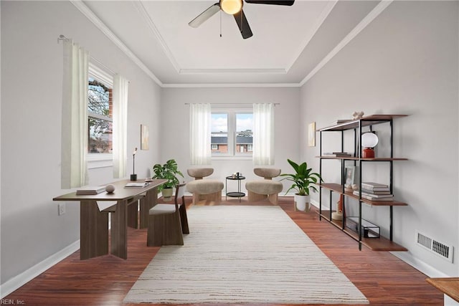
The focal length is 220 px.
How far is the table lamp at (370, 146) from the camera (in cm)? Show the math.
Endpoints: (369, 131), (370, 158)
True span ~ 29.3 cm
Apparent span = sqrt((370 - 369)**2 + (158 - 131)**2) = 27 px
Depth = focal length * true span / apparent span = 220 * 29.3 / 27 = 238.7 cm
